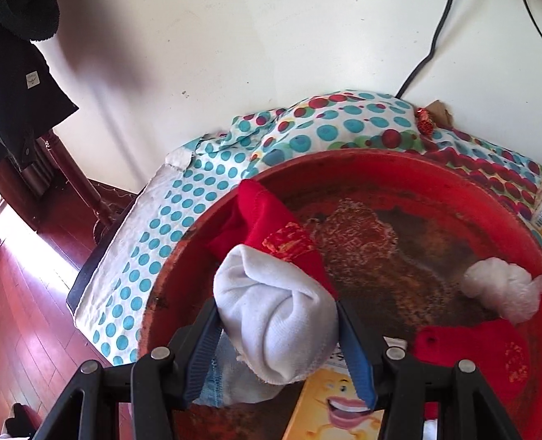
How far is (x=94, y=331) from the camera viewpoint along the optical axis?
0.332m

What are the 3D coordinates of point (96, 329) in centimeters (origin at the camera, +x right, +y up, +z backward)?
(-30.4, -18.4, -33.4)

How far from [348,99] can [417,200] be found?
0.184m

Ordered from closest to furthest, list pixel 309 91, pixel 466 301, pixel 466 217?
1. pixel 466 301
2. pixel 466 217
3. pixel 309 91

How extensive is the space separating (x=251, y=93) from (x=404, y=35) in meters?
0.308

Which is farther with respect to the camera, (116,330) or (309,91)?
(309,91)

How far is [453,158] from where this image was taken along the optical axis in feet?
0.850

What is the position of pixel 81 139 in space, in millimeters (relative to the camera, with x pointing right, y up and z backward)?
(-949, 421, -966)

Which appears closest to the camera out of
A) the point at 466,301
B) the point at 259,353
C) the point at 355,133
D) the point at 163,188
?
the point at 259,353

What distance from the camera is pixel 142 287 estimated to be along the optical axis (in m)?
0.378

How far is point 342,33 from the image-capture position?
29.9 centimetres

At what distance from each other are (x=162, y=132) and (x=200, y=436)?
738 millimetres

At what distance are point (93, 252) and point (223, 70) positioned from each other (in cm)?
46.3

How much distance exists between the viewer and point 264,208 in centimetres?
16.9

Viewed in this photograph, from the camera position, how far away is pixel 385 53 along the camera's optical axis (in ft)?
0.959

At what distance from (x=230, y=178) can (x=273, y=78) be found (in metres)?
0.218

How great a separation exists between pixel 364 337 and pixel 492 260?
15.1 centimetres

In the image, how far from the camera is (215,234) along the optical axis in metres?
0.193

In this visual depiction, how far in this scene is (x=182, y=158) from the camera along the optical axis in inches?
22.10

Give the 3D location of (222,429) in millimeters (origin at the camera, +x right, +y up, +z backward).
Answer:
(-34, -139, -125)

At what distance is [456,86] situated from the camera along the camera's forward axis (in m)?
0.267

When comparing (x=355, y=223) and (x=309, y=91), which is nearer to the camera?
(x=355, y=223)

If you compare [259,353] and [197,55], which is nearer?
[259,353]
